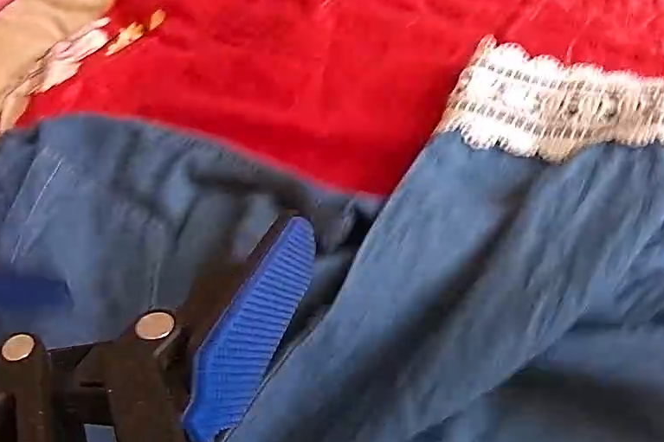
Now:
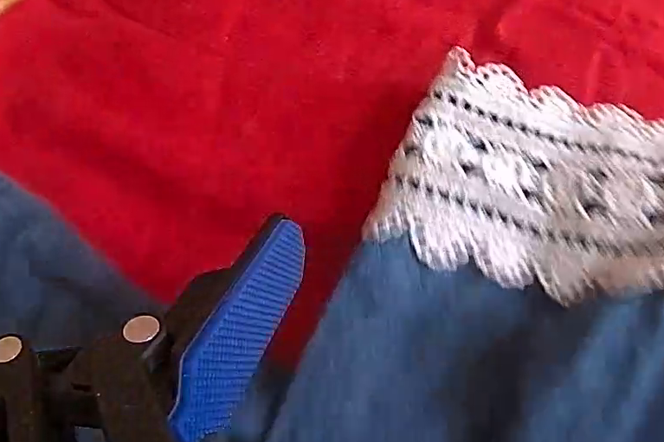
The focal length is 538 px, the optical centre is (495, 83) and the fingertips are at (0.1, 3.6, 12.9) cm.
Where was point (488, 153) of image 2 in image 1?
[506, 91]
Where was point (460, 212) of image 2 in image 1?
[491, 120]
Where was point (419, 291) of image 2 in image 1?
[467, 158]
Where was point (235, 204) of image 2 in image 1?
[342, 141]
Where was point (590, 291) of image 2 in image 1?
[571, 155]
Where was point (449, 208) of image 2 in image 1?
[484, 118]
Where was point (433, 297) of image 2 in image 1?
[476, 161]
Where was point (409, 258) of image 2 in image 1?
[460, 143]
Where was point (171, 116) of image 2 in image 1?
[287, 100]
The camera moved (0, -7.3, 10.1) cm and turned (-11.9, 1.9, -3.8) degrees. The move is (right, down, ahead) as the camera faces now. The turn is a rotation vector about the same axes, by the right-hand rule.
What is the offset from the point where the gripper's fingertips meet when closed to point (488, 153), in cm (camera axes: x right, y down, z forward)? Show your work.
In image 1: (506, 91)
Lens distortion: small
With the camera's turn undone = (506, 91) rotated by (11.9, -1.9, 3.8) degrees = (491, -22)
Parallax in y = -22 - 153 = -175 px
Pixels from centre = -22 - 83 = -105 px
Depth = (focal length × move down - pixels from centre × move ahead) / parallax = (538 × (-7.3) - (-105) × 10.1) / (-175) = (-3927.4 - (-1060.5)) / (-175) = -2866.9 / (-175) = 16.4 cm
Right of the camera = (x - centre x) × depth / focal length = (488 - 495) × 16.4 / 538 = -0.2 cm
Down from the camera = (y - centre y) × depth / focal length = (153 - 83) × 16.4 / 538 = 2.1 cm
From the fingertips = (right, down, depth) - fingertips = (-0.2, 2.1, 16.4) - (0.1, 3.6, 12.9) = (-0.3, -1.5, 3.5) cm
Is that point where the fingertips would close? no
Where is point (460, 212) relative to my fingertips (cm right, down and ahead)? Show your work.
In image 1: (491, 120)
Lens distortion: small
With the camera's turn undone = (491, 120) rotated by (11.9, -1.9, 3.8) degrees = (474, 7)
Parallax in y = 7 - 212 = -205 px
Pixels from centre = 7 - 83 = -76 px
Depth = (focal length × move down - pixels from centre × move ahead) / parallax = (538 × (-7.3) - (-76) × 10.1) / (-205) = (-3927.4 - (-767.6)) / (-205) = -3159.8 / (-205) = 15.4 cm
Right of the camera = (x - centre x) × depth / focal length = (460 - 495) × 15.4 / 538 = -1.0 cm
Down from the camera = (y - centre y) × depth / focal length = (212 - 83) × 15.4 / 538 = 3.7 cm
From the fingertips = (right, down, depth) - fingertips = (-1.0, 3.7, 15.4) - (0.1, 3.6, 12.9) = (-1.1, 0.1, 2.5) cm
Is that point where the fingertips would close? no
